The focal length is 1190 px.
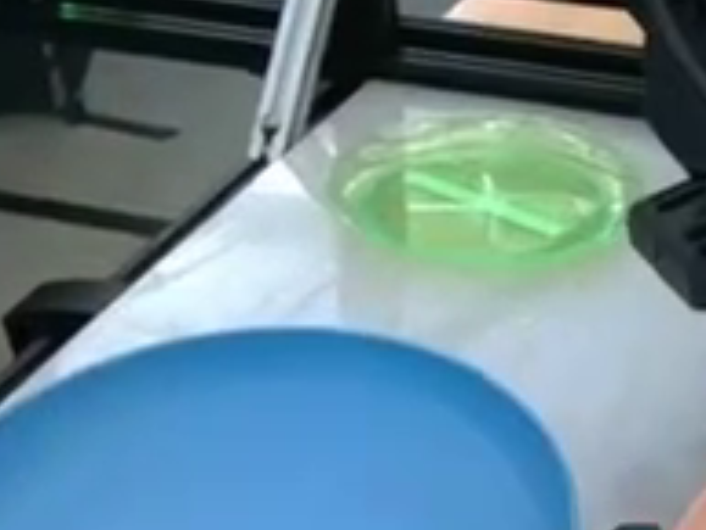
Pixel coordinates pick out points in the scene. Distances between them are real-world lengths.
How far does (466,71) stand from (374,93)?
0.053 metres

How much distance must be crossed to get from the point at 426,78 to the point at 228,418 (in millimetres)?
322

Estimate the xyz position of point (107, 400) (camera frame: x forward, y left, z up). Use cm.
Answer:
(43.6, 7.9, -4.7)

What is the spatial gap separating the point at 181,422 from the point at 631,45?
39.2 cm

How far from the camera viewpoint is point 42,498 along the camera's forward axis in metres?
0.407

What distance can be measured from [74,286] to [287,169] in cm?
13.2

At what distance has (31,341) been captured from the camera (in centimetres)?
52.0

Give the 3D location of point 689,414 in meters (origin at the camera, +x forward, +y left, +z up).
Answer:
(0.433, -0.126, -0.056)

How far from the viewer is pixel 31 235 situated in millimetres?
2246

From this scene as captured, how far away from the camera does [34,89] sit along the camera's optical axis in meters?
2.703

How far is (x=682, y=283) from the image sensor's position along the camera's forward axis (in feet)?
1.266

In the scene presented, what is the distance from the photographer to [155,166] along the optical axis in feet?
8.072

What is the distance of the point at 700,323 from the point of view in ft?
1.578

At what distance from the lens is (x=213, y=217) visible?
0.582 metres

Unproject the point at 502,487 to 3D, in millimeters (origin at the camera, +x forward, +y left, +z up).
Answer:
(382, -48, -72)

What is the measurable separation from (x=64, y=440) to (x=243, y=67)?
37.4 centimetres

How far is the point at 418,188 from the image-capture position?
0.579 metres
